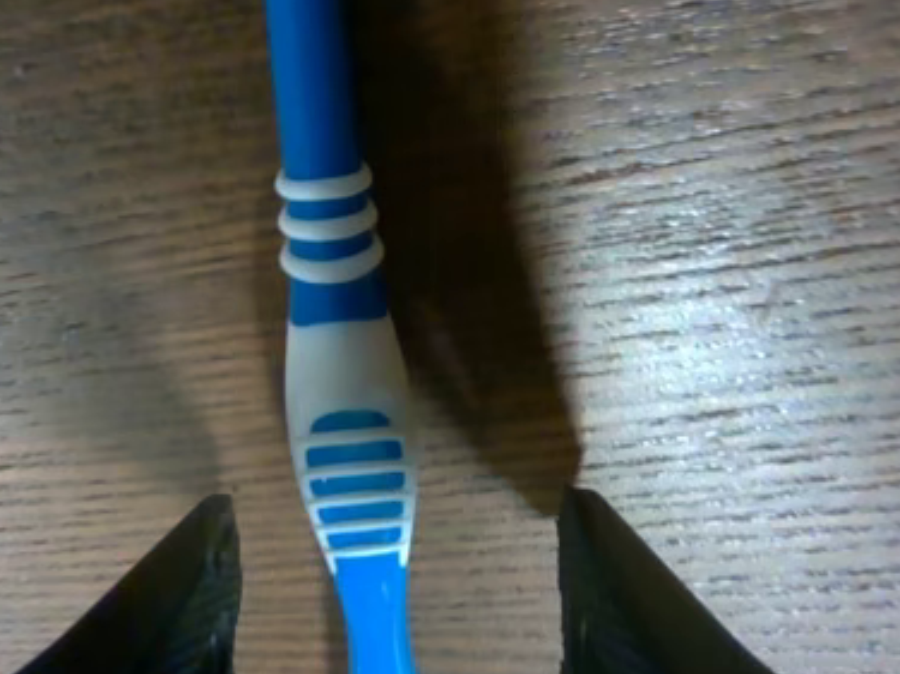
[INFO] end effector tip to the blue-and-white toothbrush at pixel (315, 183) distance: 4.9 cm
